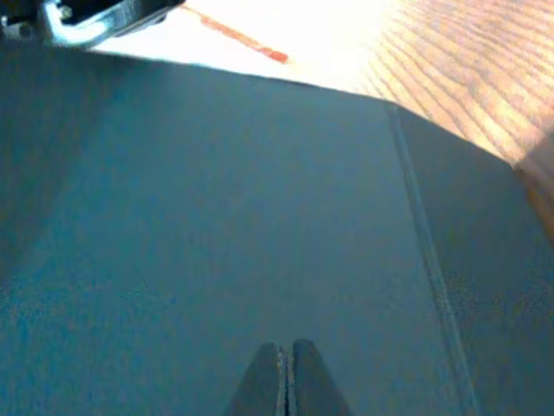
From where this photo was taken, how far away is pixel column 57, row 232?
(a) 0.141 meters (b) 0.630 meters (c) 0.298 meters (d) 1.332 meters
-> a
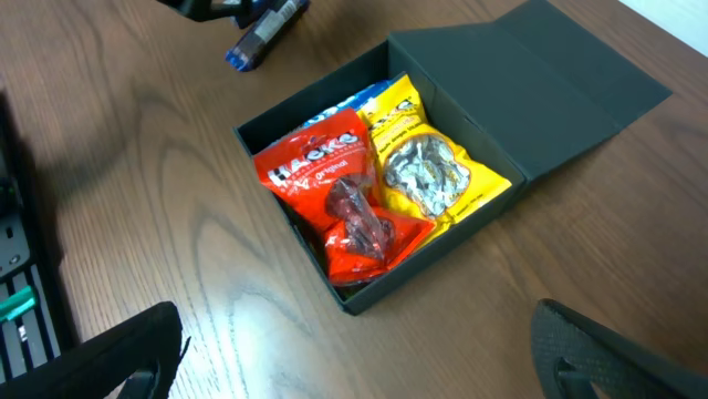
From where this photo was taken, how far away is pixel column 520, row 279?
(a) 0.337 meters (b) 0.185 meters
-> a
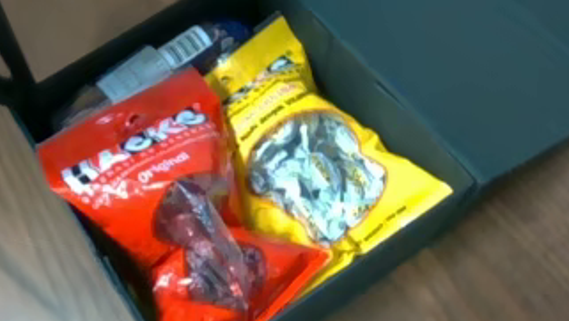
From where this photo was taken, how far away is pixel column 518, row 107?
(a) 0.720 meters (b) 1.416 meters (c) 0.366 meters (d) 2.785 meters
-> c
